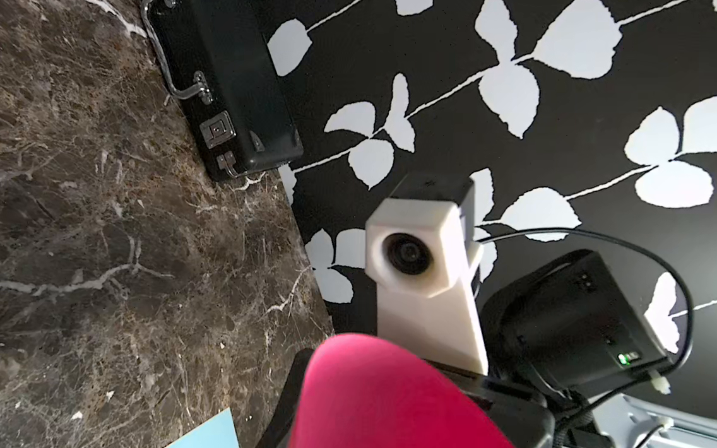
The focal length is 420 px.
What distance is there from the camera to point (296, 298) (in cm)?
62.6

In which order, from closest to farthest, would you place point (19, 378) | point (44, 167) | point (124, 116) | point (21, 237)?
point (19, 378) < point (21, 237) < point (44, 167) < point (124, 116)

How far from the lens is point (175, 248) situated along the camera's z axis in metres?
0.390

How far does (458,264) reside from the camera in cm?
16.6

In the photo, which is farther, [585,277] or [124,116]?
[124,116]

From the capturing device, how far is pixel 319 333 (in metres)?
0.665

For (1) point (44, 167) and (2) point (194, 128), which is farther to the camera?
(2) point (194, 128)

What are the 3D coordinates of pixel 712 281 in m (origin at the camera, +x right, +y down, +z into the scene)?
(0.487, 0.082, 0.694)

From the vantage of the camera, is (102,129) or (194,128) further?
(194,128)

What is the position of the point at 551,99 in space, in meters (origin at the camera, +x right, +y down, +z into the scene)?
(0.274, -0.168, 0.703)

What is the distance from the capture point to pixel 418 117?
0.742 meters

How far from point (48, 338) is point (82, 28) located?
27.0 centimetres

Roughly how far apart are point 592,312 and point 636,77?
57.8cm

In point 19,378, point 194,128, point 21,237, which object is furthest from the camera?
point 194,128

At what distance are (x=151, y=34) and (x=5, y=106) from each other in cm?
22.7

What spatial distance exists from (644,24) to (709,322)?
1.323ft

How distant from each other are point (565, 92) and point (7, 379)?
741mm

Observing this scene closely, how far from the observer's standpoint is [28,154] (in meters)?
0.265

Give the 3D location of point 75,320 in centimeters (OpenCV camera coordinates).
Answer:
(-19.6, 6.2, 26.0)

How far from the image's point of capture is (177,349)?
1.144 feet

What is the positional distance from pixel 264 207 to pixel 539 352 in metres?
0.457

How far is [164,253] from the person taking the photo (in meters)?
0.372

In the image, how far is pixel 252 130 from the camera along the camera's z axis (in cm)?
49.4
